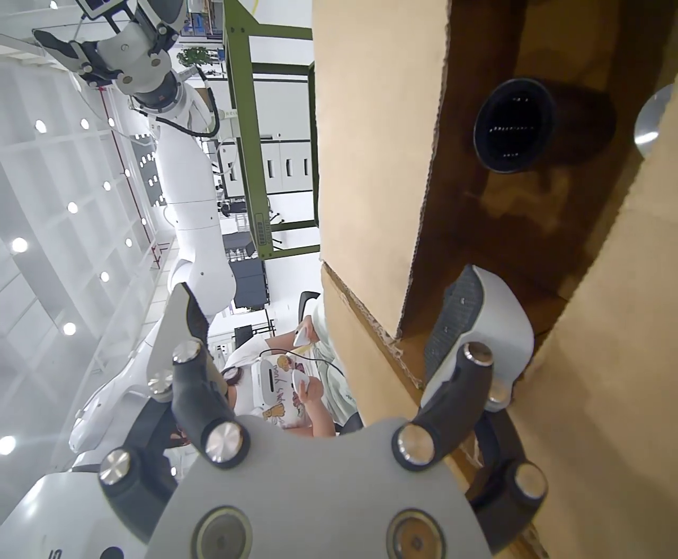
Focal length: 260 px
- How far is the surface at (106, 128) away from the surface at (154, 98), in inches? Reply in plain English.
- In the real scene, the surface at (106, 128) and the surface at (154, 98) are separated by 285.7 inches, point to point.
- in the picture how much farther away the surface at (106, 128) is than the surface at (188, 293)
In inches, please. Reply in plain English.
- Depth-wise, the surface at (106, 128) exceeds the surface at (188, 293) by 198.7 inches.
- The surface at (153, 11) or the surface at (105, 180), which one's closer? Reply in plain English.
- Measured from the camera, the closer of the surface at (105, 180) and the surface at (153, 11) is the surface at (153, 11).
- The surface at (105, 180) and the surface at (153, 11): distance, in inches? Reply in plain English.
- Taking depth into account, the surface at (105, 180) and the surface at (153, 11) are 277.1 inches apart.
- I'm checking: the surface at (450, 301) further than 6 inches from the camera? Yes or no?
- No
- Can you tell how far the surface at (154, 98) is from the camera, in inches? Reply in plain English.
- The distance from the camera to the surface at (154, 98) is 12.6 inches.
